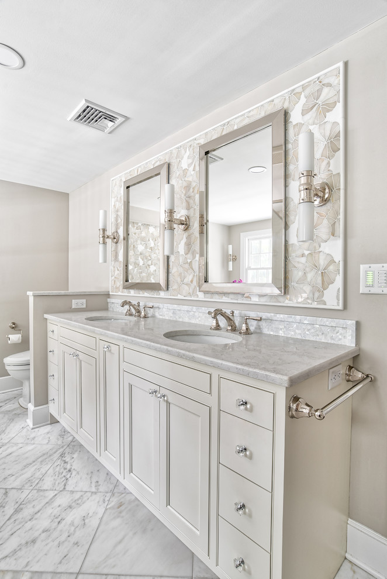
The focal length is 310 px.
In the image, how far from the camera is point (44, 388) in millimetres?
2500

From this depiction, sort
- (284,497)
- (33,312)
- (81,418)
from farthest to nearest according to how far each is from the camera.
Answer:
(33,312)
(81,418)
(284,497)

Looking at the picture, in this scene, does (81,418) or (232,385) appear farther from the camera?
(81,418)

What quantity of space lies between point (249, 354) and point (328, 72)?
1.28 meters

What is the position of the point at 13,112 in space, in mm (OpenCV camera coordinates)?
(-1150, -1128, 1955)

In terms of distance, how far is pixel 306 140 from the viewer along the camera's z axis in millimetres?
1209

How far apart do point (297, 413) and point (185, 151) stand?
1775mm

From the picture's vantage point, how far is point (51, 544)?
1.34 metres

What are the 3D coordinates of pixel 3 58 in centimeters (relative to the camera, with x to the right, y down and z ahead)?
(-92, -111, 147)

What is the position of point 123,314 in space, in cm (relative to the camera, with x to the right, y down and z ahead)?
(-58, 21, 252)

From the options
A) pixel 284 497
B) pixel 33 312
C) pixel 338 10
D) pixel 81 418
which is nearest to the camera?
pixel 284 497

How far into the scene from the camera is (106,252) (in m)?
2.77

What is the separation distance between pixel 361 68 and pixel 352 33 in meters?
0.16

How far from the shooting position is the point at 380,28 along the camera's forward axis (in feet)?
4.00

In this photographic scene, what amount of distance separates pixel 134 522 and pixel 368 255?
1613mm

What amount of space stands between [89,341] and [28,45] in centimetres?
150

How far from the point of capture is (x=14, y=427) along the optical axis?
2428mm

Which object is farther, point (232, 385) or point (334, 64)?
point (334, 64)

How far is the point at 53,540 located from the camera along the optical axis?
1366 mm

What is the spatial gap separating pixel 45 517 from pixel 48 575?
34 centimetres

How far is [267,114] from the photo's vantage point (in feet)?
5.12

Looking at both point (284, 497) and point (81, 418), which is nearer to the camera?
point (284, 497)

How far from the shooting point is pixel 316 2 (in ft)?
3.78
